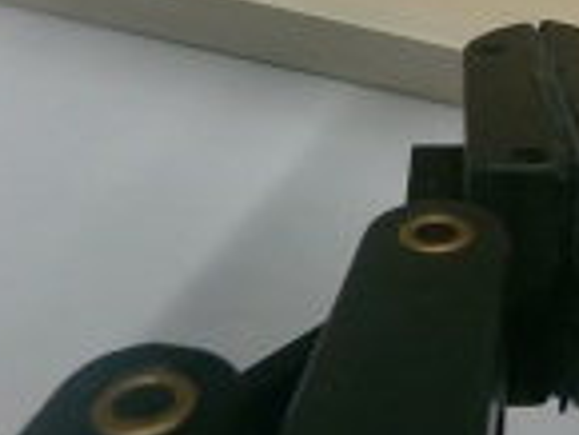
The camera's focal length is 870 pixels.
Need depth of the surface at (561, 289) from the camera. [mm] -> about 84 mm
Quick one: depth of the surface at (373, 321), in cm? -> about 6.8 cm
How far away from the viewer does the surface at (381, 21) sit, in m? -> about 0.150 m
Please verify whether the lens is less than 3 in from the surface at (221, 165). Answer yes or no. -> no
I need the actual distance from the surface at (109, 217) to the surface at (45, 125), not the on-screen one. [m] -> about 0.019 m
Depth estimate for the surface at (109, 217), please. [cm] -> about 14.3 cm
